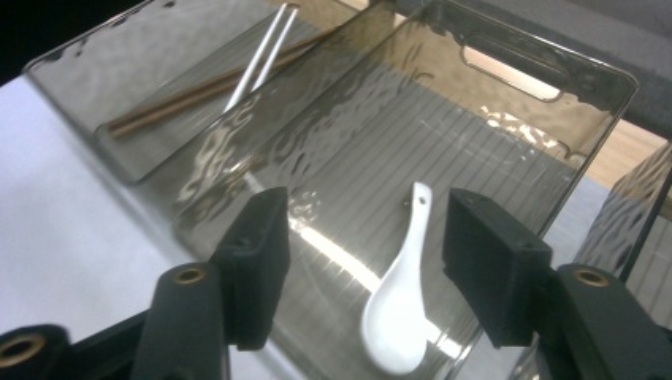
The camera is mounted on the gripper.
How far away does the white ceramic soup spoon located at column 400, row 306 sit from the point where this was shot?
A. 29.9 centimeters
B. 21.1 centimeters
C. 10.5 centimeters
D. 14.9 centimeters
B.
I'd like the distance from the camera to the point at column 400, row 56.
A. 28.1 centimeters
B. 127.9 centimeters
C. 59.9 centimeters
A.
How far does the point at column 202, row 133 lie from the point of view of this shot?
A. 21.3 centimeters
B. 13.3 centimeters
A.
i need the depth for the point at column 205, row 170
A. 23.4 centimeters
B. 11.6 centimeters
A.
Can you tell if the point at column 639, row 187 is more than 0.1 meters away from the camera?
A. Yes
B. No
A.
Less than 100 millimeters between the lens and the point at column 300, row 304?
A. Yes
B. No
B.
